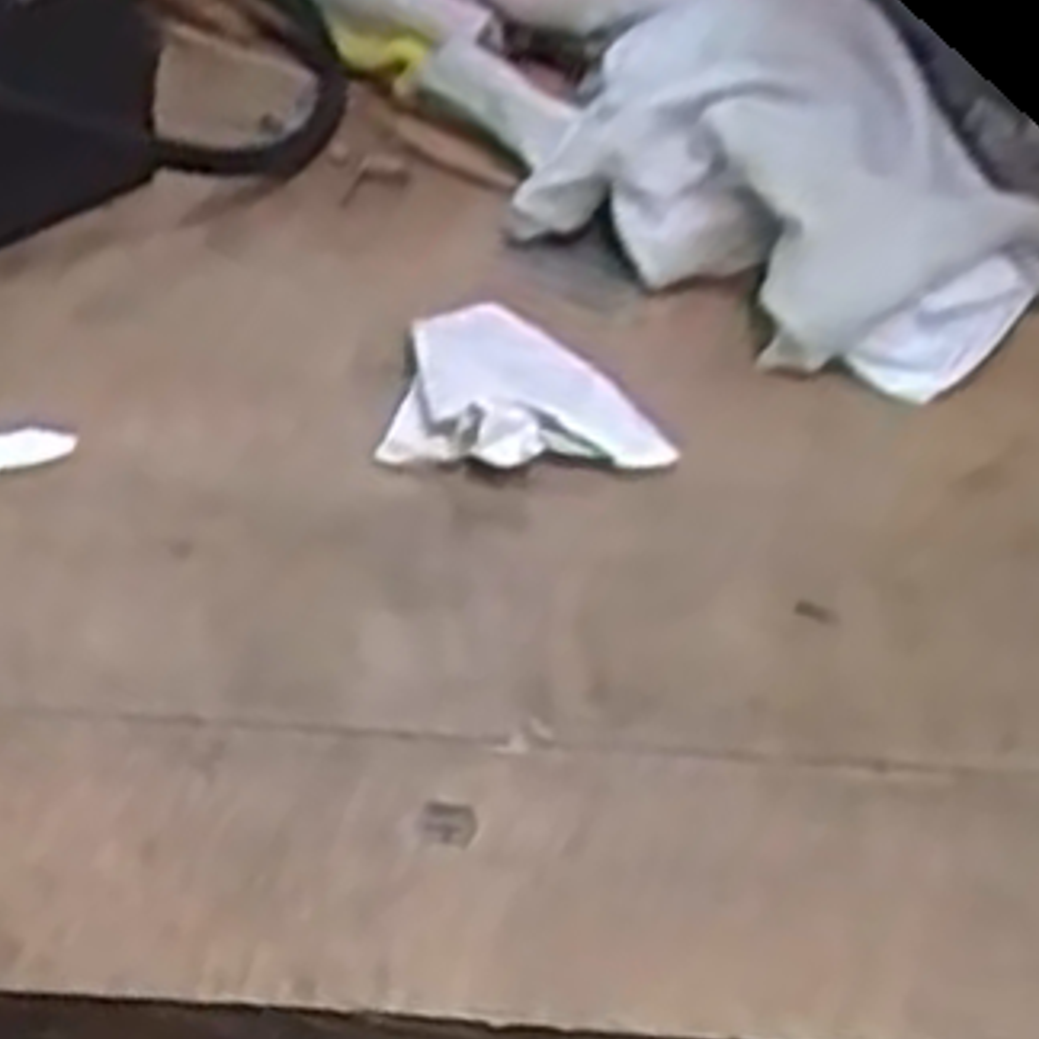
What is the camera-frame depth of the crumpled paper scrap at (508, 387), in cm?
36.2
